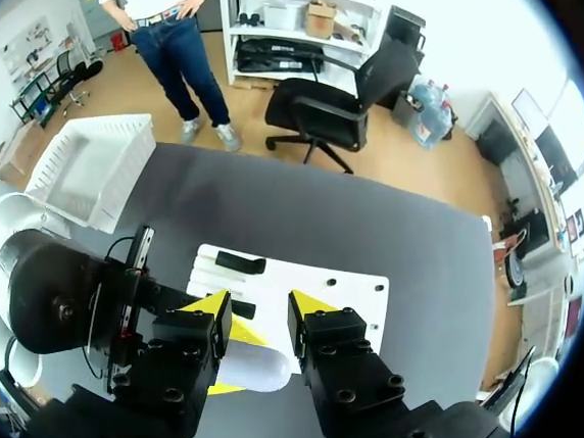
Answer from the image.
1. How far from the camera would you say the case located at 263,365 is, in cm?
10
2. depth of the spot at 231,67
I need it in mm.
1508
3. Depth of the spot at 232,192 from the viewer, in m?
0.35
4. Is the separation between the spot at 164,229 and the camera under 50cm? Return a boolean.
true
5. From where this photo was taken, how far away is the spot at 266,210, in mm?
345
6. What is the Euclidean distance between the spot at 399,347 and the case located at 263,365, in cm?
29
